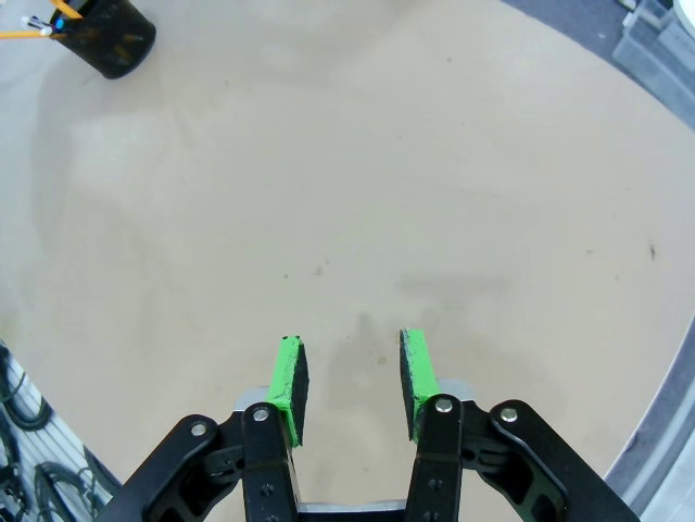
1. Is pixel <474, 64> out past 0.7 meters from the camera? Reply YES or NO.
NO
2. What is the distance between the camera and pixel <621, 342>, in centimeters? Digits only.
26.0
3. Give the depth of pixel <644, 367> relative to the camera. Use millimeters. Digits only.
255
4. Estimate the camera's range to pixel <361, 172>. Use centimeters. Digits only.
29.8
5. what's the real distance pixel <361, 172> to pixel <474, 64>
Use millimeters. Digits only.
138
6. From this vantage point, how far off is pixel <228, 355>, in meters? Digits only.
0.302
